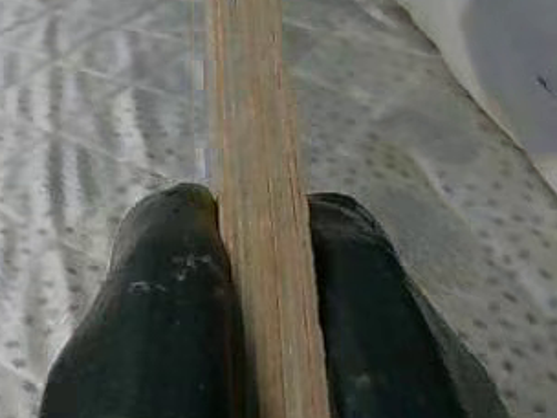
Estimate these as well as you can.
Which is farther from the spot the photo was taken from, the spot at (248, 109) or the spot at (495, 288)?
Answer:
It would be the spot at (495, 288).
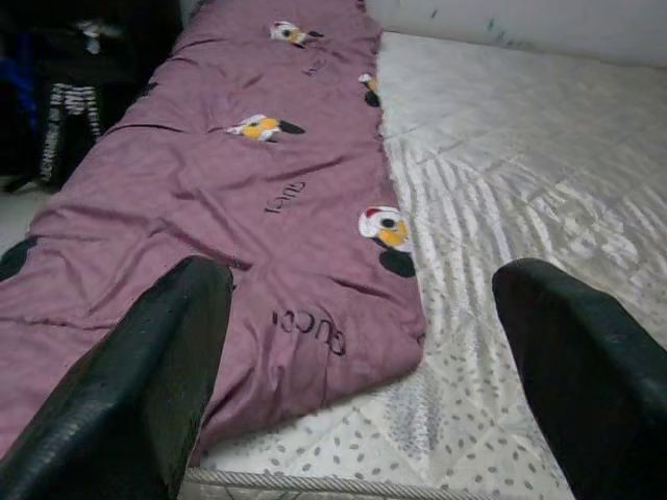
Which is farther from the spot the photo was taken from, the spot at (68, 141) or the spot at (556, 184)?
Answer:
It would be the spot at (68, 141).
